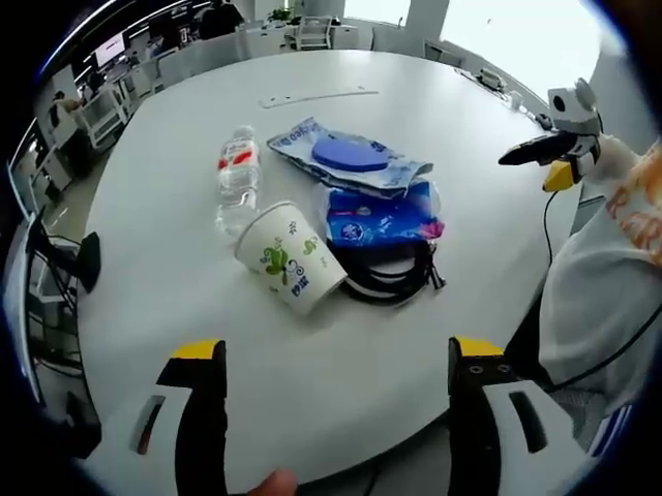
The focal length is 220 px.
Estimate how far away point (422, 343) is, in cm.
19.2
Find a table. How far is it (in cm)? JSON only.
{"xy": [434, 145], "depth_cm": 35.7}
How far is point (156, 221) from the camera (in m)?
0.23
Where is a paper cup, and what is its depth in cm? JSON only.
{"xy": [289, 258], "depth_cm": 16.3}
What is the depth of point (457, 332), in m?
0.20
